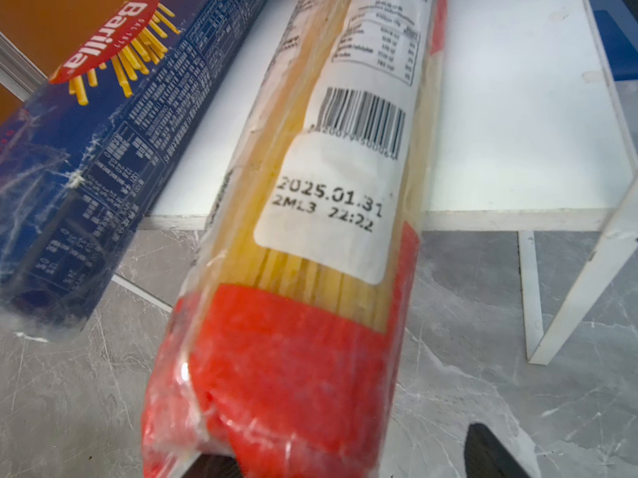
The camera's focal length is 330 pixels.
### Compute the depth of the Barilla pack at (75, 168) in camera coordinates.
Somewhere near 5.6 in.

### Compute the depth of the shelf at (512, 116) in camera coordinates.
Somewhere near 4.9 in.

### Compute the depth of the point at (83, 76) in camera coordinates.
Somewhere near 6.6 in.

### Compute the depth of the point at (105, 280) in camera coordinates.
Somewhere near 5.9 in.

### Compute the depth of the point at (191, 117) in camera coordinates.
Somewhere near 7.4 in.

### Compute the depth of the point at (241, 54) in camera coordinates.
Somewhere near 8.9 in.

